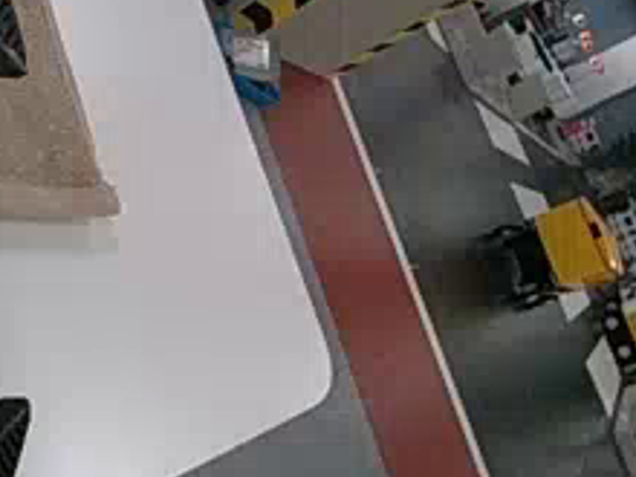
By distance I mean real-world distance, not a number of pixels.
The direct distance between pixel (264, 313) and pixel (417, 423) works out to 2.24 m.
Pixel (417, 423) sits 2.52 m from the camera.
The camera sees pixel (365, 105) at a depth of 3.57 m.
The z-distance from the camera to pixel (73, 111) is 0.33 m.
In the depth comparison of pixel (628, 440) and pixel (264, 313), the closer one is pixel (264, 313).
